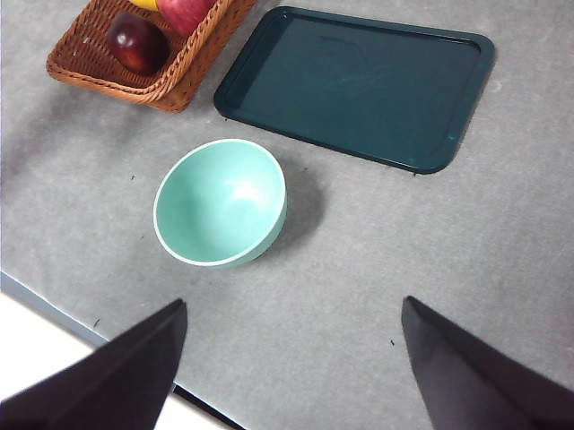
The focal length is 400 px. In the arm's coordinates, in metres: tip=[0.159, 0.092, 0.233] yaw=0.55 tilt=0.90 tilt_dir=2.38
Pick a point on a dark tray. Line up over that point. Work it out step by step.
Dark tray: pixel (381, 91)
Going straight down, the gripper lands at: (376, 382)
Offset right in the image ≈ 0.029 m
Offset up in the image ≈ 0.270 m
Image right, in the arm's axes = (cos(yaw), sin(yaw)) = (cos(0.55), sin(0.55)) = (0.853, 0.523)
Image up, in the arm's axes = (-sin(yaw), cos(yaw)) = (-0.523, 0.853)
Move = offset right × image right + offset up × image up = 0.029 × (0.853, 0.523) + 0.270 × (-0.523, 0.853) = (-0.116, 0.245) m
Target = tip + move = (0.159, 0.092) + (-0.116, 0.245) = (0.043, 0.337) m
Length of the move = √((-0.116)² + 0.245²) = 0.271 m
Lined up to begin with (within 0.02 m)? 0.271 ≥ 0.02, so no
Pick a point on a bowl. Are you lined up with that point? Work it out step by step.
Bowl: pixel (220, 205)
Going straight down, the gripper lands at: (376, 382)
Offset right in the image ≈ -0.133 m
Offset up in the image ≈ 0.156 m
Image right, in the arm's axes = (cos(yaw), sin(yaw)) = (cos(0.55), sin(0.55)) = (0.853, 0.523)
Image up, in the arm's axes = (-sin(yaw), cos(yaw)) = (-0.523, 0.853)
Move = offset right × image right + offset up × image up = -0.133 × (0.853, 0.523) + 0.156 × (-0.523, 0.853) = (-0.195, 0.064) m
Target = tip + move = (0.159, 0.092) + (-0.195, 0.064) = (-0.036, 0.156) m
Length of the move = √((-0.195)² + 0.064²) = 0.205 m
Lined up (within 0.02 m)? 0.205 ≥ 0.02, so no
